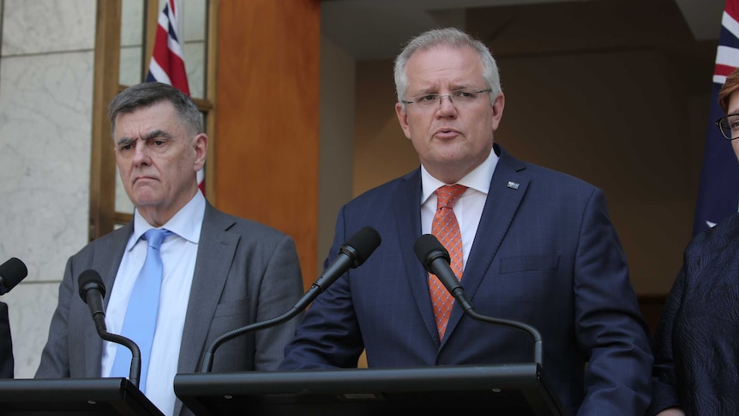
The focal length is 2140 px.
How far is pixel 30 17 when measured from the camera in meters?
9.60

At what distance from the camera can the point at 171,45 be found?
9172 millimetres

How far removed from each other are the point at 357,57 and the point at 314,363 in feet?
27.4

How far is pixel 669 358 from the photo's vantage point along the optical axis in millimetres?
4984

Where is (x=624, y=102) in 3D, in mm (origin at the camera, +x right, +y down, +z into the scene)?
(2351, -972, 19766)

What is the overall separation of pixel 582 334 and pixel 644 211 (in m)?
15.7

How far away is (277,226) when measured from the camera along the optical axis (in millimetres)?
10344

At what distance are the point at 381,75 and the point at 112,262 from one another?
33.8ft

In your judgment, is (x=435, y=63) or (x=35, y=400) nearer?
(x=35, y=400)

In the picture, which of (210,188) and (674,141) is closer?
(210,188)

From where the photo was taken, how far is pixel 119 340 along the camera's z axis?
15.4 feet

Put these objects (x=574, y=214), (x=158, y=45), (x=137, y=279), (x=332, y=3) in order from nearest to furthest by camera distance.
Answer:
(x=574, y=214)
(x=137, y=279)
(x=158, y=45)
(x=332, y=3)

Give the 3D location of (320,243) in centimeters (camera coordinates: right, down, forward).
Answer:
(-28, 20, 1223)

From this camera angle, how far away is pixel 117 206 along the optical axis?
8.97m

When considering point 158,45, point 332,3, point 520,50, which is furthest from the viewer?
point 520,50

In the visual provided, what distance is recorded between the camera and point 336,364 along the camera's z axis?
220 inches

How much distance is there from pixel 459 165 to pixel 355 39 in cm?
756

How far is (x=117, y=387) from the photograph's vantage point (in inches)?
152

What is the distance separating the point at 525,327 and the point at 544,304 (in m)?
1.08

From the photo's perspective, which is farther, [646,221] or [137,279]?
[646,221]

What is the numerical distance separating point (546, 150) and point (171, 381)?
1422 cm

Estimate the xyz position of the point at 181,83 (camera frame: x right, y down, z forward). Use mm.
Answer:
(-807, -533, 9195)

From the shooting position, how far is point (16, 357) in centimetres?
911
